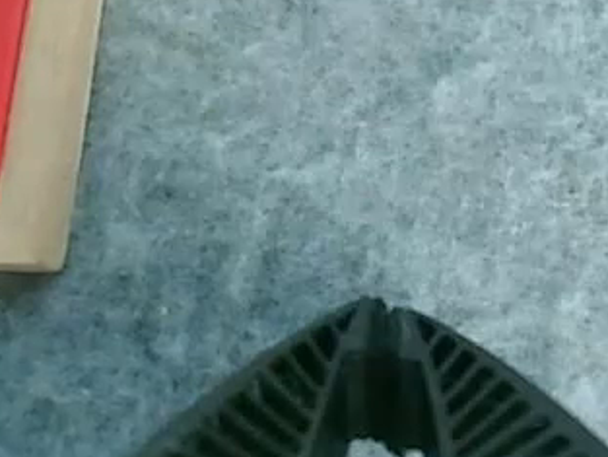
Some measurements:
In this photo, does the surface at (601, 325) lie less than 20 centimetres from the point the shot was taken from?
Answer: yes
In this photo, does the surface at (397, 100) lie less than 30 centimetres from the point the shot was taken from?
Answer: yes
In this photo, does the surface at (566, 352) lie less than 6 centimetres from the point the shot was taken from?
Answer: no
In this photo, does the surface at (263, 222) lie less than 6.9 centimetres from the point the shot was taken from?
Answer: no
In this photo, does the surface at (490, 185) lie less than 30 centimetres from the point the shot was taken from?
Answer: yes
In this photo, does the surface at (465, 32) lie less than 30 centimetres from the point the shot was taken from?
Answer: yes
